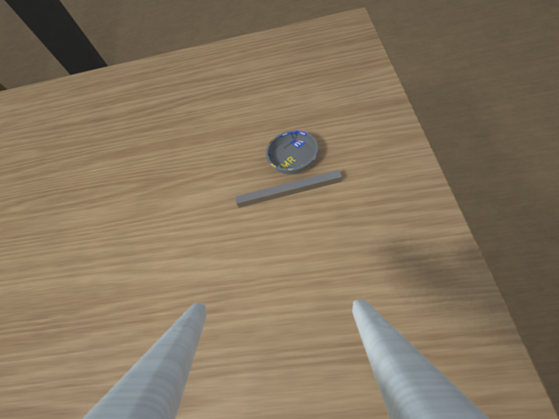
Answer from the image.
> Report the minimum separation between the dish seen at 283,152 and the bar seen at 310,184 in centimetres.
1.0cm
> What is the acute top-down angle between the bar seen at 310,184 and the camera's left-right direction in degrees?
10 deg
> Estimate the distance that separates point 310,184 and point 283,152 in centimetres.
5.9cm
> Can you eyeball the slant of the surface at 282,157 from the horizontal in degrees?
0 deg
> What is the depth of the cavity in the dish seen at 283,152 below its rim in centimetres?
1.1cm
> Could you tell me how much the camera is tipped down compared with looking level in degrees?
58 deg
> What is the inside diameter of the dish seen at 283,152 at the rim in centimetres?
5.3cm
